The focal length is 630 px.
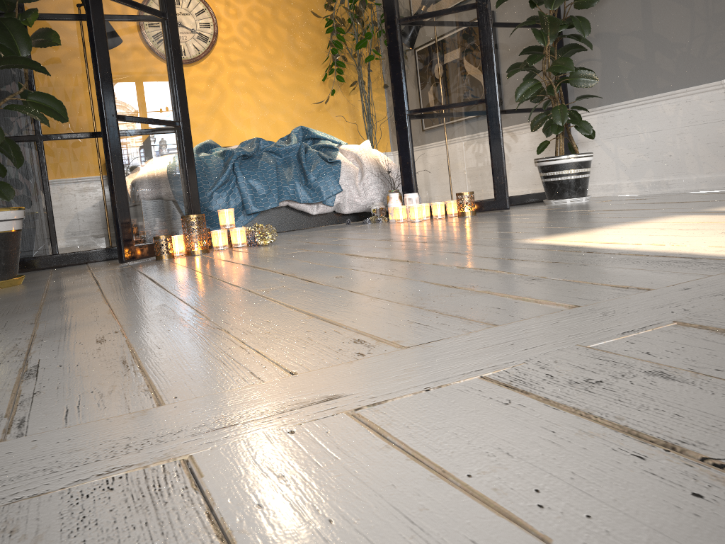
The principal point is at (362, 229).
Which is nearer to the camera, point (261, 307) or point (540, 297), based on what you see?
point (540, 297)

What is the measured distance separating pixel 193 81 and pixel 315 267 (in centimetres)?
455

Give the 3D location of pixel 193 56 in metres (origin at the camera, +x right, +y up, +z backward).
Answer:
(-1.59, 1.63, -5.90)

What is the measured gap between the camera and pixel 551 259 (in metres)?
1.53

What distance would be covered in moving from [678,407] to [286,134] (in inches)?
236

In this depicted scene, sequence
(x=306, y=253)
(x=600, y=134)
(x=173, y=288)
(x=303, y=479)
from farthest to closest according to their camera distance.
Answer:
(x=600, y=134), (x=306, y=253), (x=173, y=288), (x=303, y=479)

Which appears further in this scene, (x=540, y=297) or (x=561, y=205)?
(x=561, y=205)

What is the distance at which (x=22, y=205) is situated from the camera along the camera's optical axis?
3002 millimetres

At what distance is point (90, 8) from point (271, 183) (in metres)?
1.53

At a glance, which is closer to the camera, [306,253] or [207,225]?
[306,253]

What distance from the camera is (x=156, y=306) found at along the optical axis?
147 cm

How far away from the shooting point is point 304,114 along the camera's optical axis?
21.1 feet

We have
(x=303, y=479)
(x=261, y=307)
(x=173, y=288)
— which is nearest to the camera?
(x=303, y=479)

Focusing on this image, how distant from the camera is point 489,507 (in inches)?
16.1

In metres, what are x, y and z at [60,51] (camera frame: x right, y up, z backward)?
(-1.48, 0.87, -3.07)

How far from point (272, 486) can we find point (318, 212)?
11.9 ft

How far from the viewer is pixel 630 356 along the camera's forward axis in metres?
0.70

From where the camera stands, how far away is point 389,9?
3.82m

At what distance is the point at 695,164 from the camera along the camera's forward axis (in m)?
3.62

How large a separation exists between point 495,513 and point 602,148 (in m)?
4.18

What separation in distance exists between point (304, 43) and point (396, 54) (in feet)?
9.28

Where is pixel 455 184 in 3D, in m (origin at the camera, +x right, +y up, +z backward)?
(0.56, 0.27, -3.79)

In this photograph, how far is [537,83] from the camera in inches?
145
